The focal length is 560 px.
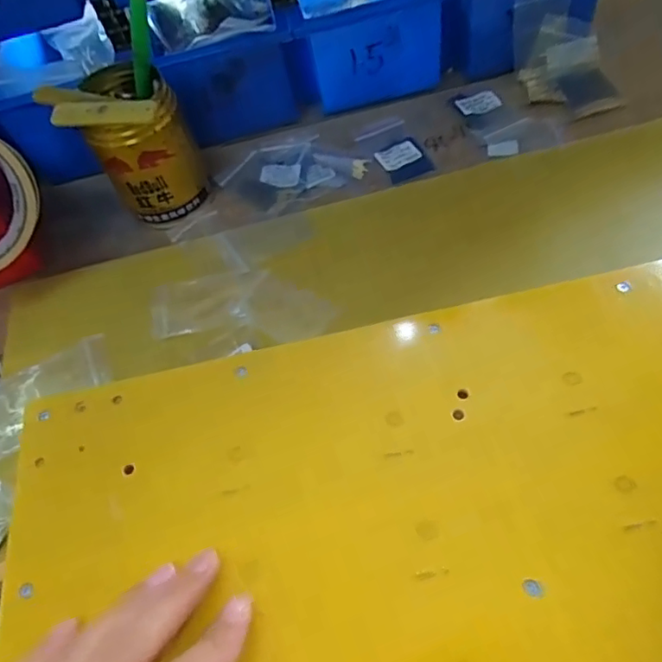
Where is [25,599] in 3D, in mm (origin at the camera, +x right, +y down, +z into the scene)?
(-119, 105, 218)

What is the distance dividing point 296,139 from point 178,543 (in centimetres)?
31.1

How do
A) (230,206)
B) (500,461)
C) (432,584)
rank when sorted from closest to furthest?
(432,584), (500,461), (230,206)

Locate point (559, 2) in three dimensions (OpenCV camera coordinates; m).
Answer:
(0.161, -0.231, 0.393)

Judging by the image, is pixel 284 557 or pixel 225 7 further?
pixel 225 7

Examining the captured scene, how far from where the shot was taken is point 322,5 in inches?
19.93

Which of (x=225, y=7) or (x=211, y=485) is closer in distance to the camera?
(x=211, y=485)

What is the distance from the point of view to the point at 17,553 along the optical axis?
227 mm

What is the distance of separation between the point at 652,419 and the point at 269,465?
16.2 centimetres

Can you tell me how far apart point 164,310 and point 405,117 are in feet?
0.758

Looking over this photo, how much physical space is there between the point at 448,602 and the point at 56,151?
428 millimetres

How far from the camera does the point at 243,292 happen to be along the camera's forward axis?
0.349 m

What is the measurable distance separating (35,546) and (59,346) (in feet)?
0.514

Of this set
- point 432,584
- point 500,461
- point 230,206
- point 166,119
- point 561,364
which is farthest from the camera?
point 230,206

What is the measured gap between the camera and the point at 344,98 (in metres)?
0.428

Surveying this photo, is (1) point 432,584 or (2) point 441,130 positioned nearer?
(1) point 432,584

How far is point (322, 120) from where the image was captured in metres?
0.441

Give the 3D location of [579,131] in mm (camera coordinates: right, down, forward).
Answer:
(172, -138, 386)

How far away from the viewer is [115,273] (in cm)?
37.9

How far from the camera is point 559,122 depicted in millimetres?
395

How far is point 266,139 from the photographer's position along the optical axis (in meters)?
0.434

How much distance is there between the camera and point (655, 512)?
212 mm
